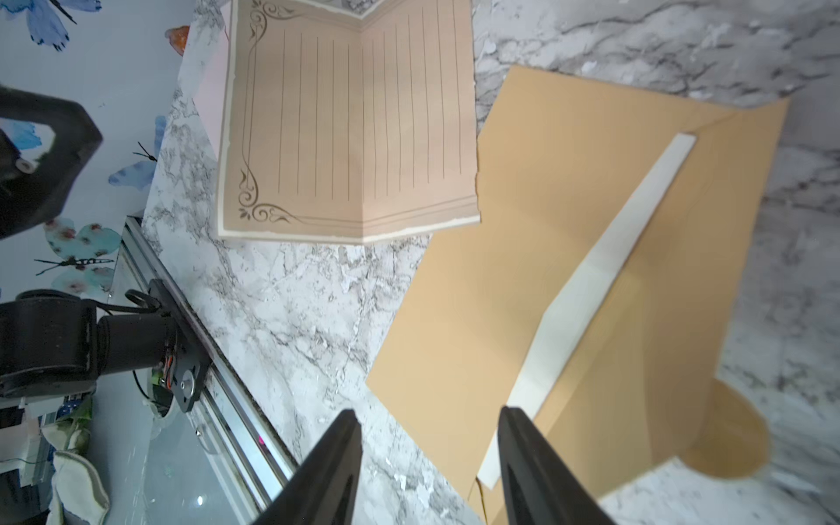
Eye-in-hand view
How far forward must the end effector still travel before its fingertips draw level with the white strip at (573, 309)?
Options: 2.1 cm | 1.2 cm | 3.5 cm | 6.0 cm
Answer:
6.0 cm
In order to align with the white strip at (573, 309), should the arm translate left or right?
Options: right | left
Answer:
right
in gripper frame, up/down to the white strip at (573, 309)?
Answer:
Up: 0.2 cm.
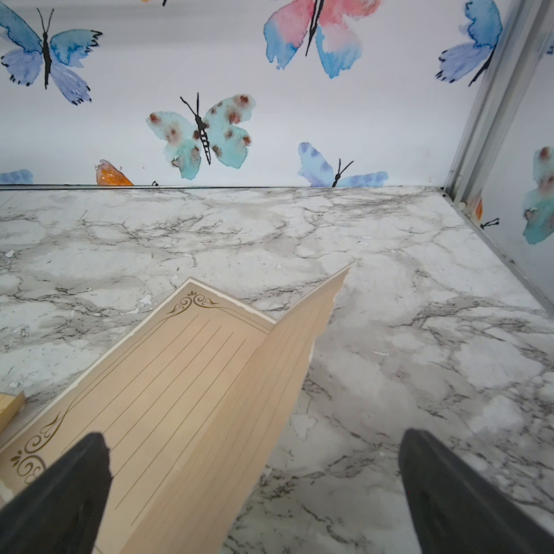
How far forward must the end effector still travel before its fingertips draw level with the lined tan sheet at (189, 395)?
Options: 4.2 cm | 9.1 cm
Answer:
9.1 cm
In order to align with the lined tan sheet at (189, 395), should the arm translate left or right?
Options: left | right
Answer:
left
